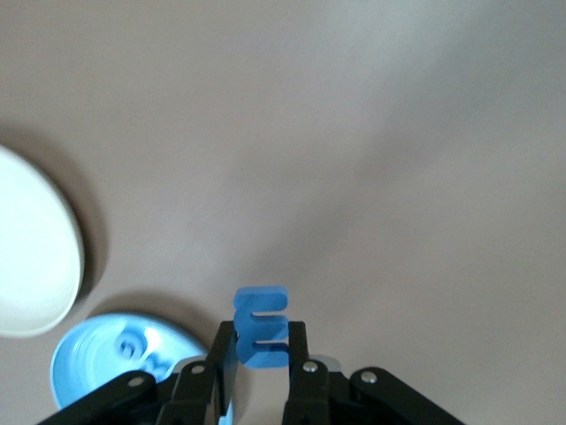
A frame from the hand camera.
**How far is pixel x=248, y=178 from the blue plate at x=89, y=368? A rough figure will do.**
It's about 29 centimetres.

**Please tell me the depth of the blue plate at x=89, y=368 as seen from the camera. A rough figure will do.**
38 centimetres from the camera.

**What's the z-distance of pixel x=516, y=162 from the camera? A rough figure will do.**
Somewhere near 26 centimetres.

**what depth is pixel x=248, y=178 at
A rough figure will do.**
29 centimetres, roughly.

**Pixel x=199, y=84 — depth? A rough figure will do.**
Around 28 centimetres.

**what's the real distance pixel x=199, y=84 to pixel x=403, y=187
A rough figure will do.**
Looks like 19 centimetres.

**How far into the scene is pixel x=209, y=117, counting from the camera? A rough figure will do.**
Depth: 28 centimetres.

**Quick sanity check: pixel x=403, y=187 more than 56 centimetres out from the camera?**
No.

